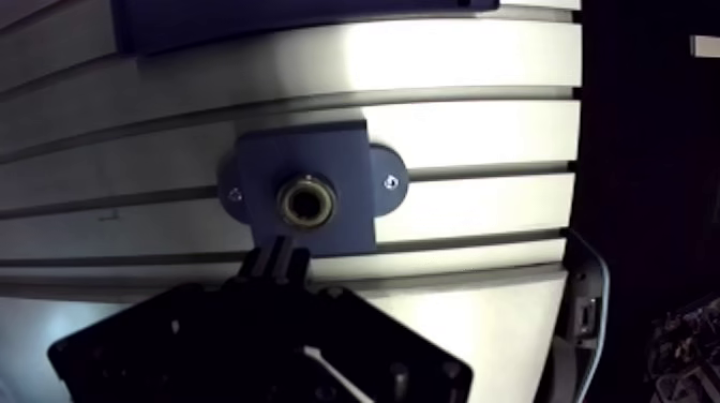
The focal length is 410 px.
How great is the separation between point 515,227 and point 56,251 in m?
0.367

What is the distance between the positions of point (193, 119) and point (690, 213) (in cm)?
181.3

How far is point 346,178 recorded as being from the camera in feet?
0.754

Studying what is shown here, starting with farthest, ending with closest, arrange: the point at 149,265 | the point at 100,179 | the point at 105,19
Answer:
the point at 149,265 > the point at 100,179 > the point at 105,19

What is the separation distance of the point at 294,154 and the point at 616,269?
158.9 cm

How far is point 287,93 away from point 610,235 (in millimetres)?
1472

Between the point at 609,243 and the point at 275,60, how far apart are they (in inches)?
59.11

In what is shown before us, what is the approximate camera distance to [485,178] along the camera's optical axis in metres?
0.254

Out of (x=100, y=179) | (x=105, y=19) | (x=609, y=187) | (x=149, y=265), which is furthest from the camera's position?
(x=609, y=187)

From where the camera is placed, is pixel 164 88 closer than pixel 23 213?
Yes

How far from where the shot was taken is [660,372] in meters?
1.419

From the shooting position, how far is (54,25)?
0.207m

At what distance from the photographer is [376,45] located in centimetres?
22.0

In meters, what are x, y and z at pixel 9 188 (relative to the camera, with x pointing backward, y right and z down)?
(-0.258, -0.297, -0.021)

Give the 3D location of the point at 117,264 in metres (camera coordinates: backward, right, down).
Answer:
(-0.287, -0.191, 0.041)

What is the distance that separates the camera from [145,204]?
26.5 cm

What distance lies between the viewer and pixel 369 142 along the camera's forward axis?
221 millimetres

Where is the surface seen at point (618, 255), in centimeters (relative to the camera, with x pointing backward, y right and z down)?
(-134.9, 101.8, 16.6)

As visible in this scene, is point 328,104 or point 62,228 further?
point 62,228

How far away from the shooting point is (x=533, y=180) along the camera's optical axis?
25.3cm

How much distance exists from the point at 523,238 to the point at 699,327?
188.6cm

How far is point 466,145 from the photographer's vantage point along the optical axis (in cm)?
24.4

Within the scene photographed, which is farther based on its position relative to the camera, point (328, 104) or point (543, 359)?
point (543, 359)
